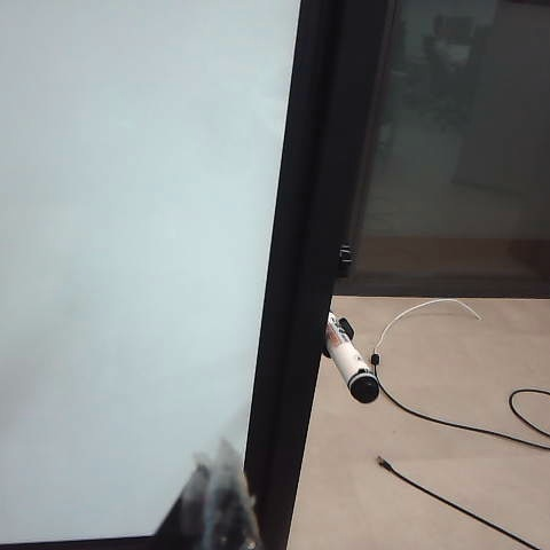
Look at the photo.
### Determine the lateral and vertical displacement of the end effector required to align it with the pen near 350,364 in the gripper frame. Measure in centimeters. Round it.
The alignment correction needed for the pen near 350,364 in gripper coordinates is 5 cm to the right and 10 cm down.

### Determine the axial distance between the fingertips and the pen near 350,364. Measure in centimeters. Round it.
The along-axis distance from the fingertips to the pen near 350,364 works out to 15 cm.

